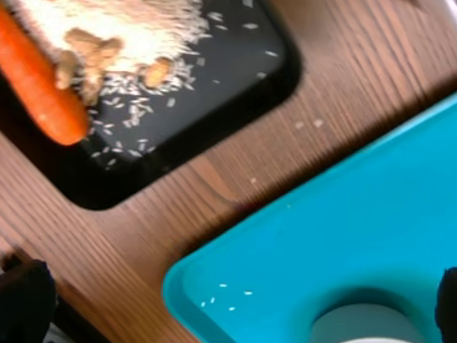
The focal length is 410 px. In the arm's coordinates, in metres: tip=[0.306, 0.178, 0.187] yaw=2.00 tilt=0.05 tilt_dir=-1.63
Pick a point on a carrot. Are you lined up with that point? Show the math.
Carrot: at (52, 105)
Spot straight below the gripper: (259, 69)
Offset right in the image ≈ -0.132 m
Offset up in the image ≈ -0.019 m
Image right, in the arm's axes = (cos(yaw), sin(yaw)) = (cos(2.00), sin(2.00)) = (-0.416, 0.909)
Image up, in the arm's axes = (-sin(yaw), cos(yaw)) = (-0.909, -0.416)
Move = offset right × image right + offset up × image up = -0.132 × (-0.416, 0.909) + (-0.019) × (-0.909, -0.416) = (0.072, -0.112) m
Goal = tip + move = (0.306, 0.178) + (0.072, -0.112) = (0.378, 0.066) m
Length of the move = √(0.072² + (-0.112)²) = 0.133 m
Lined up (within 0.02 m)? 0.133 ≥ 0.02, so no
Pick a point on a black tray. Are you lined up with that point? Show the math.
Black tray: at (243, 81)
Spot straight below the gripper: (259, 69)
Offset right in the image ≈ -0.010 m
Offset up in the image ≈ -0.008 m
Image right, in the arm's axes = (cos(yaw), sin(yaw)) = (cos(2.00), sin(2.00)) = (-0.416, 0.909)
Image up, in the arm's axes = (-sin(yaw), cos(yaw)) = (-0.909, -0.416)
Move = offset right × image right + offset up × image up = -0.010 × (-0.416, 0.909) + (-0.008) × (-0.909, -0.416) = (0.011, -0.006) m
Goal = tip + move = (0.306, 0.178) + (0.011, -0.006) = (0.317, 0.172) m
Length of the move = √(0.011² + (-0.006)²) = 0.013 m
Lined up (within 0.02 m)? 0.013 < 0.02, so yes
